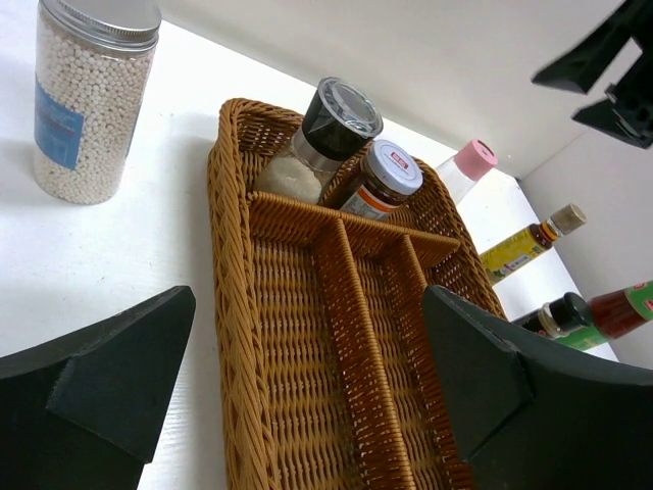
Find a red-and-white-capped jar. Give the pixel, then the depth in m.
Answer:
(384, 180), 0.367 m

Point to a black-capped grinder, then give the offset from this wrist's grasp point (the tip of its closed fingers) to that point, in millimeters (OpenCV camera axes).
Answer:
(329, 125), offset (12, -112, 151)

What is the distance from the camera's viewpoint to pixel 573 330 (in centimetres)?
42.5

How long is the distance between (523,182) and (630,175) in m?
0.21

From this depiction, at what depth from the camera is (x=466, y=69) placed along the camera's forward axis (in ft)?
2.14

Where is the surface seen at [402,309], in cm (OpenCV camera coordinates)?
(8.3, 5.9, 39.4)

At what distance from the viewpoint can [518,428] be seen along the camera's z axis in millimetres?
77

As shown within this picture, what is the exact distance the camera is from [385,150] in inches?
15.00

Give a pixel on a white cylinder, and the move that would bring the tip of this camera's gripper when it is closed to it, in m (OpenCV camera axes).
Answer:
[92, 102], offset (-0.128, -0.103, 0.081)

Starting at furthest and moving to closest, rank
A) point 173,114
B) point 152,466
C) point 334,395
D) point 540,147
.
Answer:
1. point 540,147
2. point 173,114
3. point 334,395
4. point 152,466

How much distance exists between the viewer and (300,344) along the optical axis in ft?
1.07

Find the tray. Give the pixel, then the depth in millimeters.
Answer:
(306, 337), 333 millimeters

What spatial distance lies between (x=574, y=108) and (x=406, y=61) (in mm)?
378

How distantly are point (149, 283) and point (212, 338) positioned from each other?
0.06 metres

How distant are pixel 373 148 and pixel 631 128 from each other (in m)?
0.24

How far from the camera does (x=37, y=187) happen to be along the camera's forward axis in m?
0.29

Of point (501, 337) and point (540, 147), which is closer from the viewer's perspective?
point (501, 337)

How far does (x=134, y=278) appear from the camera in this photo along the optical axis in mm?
291

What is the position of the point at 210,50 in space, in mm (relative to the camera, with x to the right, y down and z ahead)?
(-139, -256, 505)

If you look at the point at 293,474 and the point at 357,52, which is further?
the point at 357,52

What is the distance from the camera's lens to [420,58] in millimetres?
625
